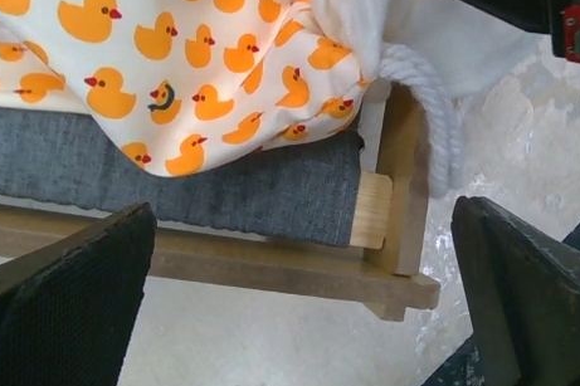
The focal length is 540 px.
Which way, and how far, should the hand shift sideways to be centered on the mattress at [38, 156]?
left 10.6 cm
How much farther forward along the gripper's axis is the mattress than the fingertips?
4.4 cm
